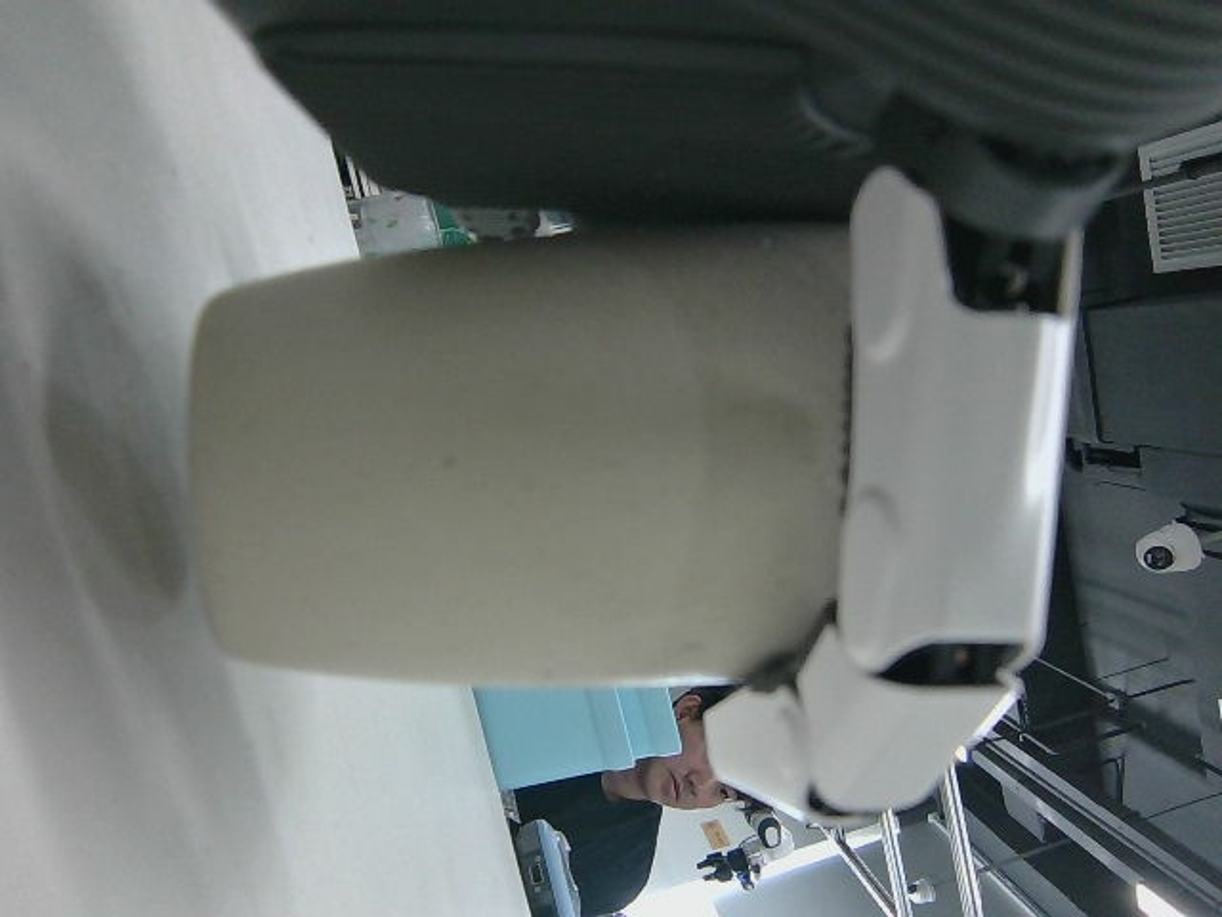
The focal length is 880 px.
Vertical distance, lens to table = 6 centimeters.
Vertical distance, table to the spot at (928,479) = 10 centimeters.
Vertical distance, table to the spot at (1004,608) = 10 centimeters.
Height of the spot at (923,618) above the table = 9 centimeters.
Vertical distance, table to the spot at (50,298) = 0 centimeters.
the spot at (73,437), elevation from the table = 0 centimeters.
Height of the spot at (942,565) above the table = 10 centimeters.
